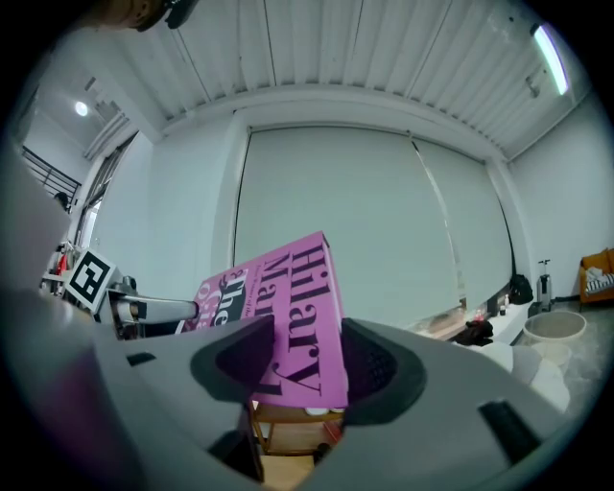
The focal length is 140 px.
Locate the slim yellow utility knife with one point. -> can't see any slim yellow utility knife
